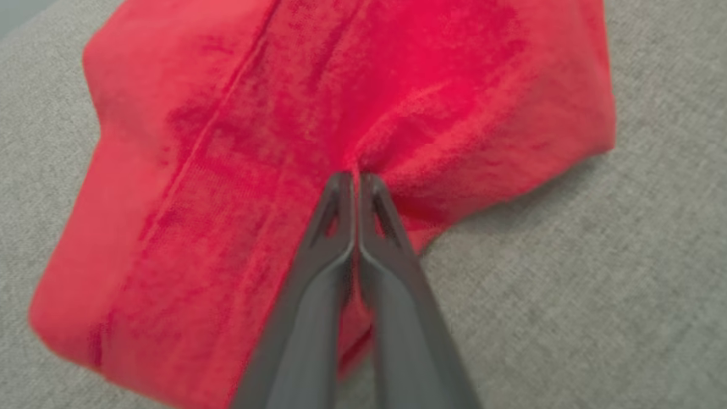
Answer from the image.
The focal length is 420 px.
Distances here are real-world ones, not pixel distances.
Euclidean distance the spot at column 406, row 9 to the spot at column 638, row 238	8.5 centimeters
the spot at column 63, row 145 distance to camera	16.5 centimeters
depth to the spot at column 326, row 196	9.3 centimeters
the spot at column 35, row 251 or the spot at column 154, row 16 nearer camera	the spot at column 154, row 16
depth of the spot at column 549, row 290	10.9 centimeters
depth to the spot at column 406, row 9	10.6 centimeters
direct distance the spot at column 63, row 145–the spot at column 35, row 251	4.9 centimeters
